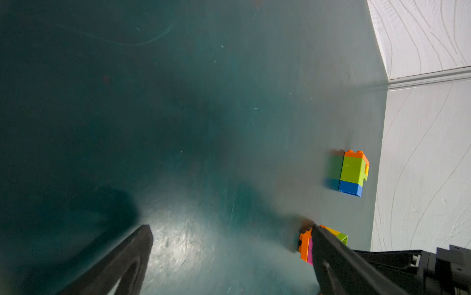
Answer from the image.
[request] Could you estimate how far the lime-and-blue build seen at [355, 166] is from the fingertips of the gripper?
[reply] About 32.2 cm.
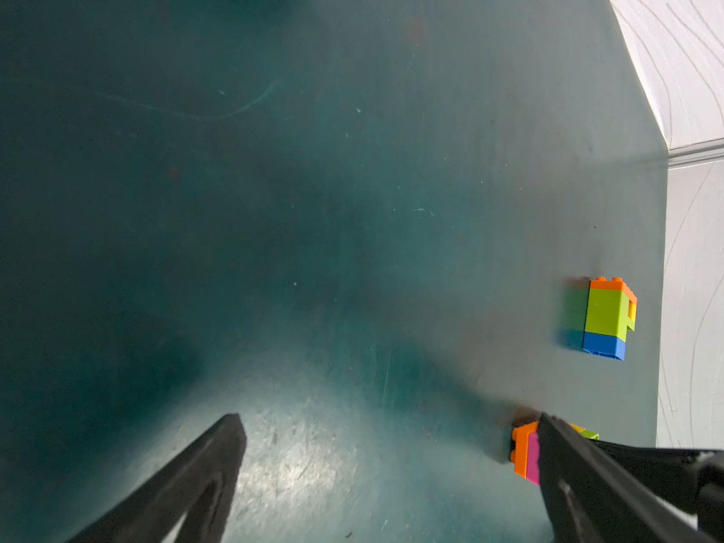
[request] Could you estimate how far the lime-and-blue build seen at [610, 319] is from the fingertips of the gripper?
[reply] About 32.3 cm.
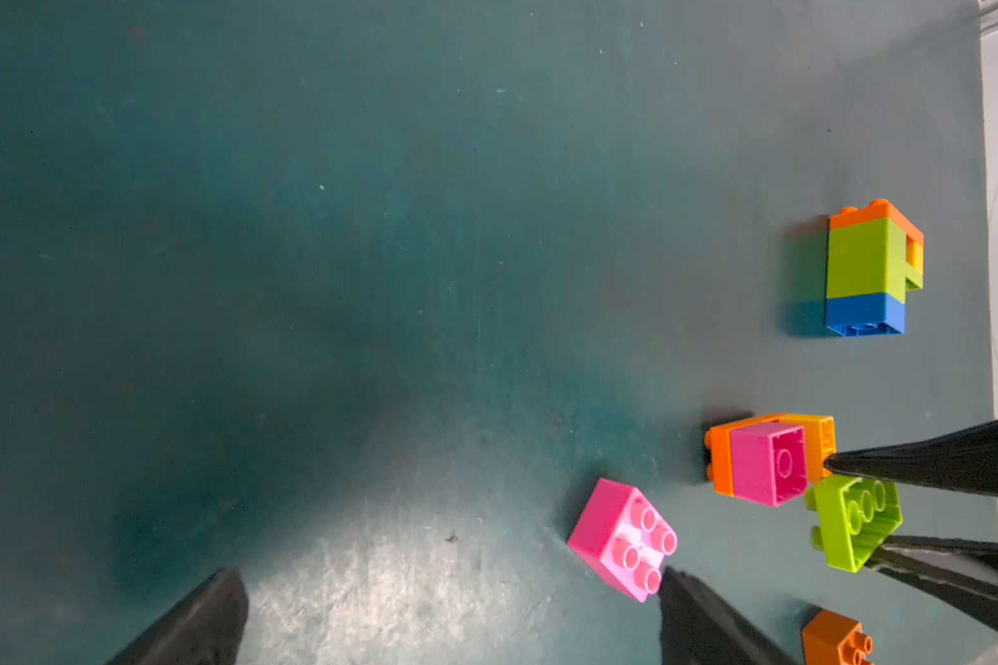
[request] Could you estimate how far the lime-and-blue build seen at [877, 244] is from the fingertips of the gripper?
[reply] About 34.3 cm.
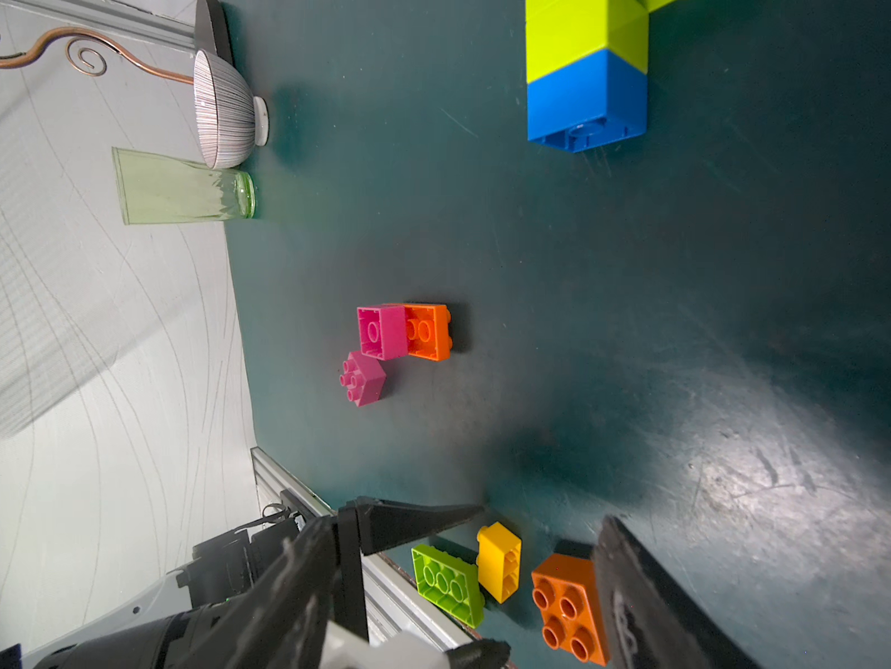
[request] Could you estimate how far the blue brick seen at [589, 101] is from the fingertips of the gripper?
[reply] About 13.2 cm.
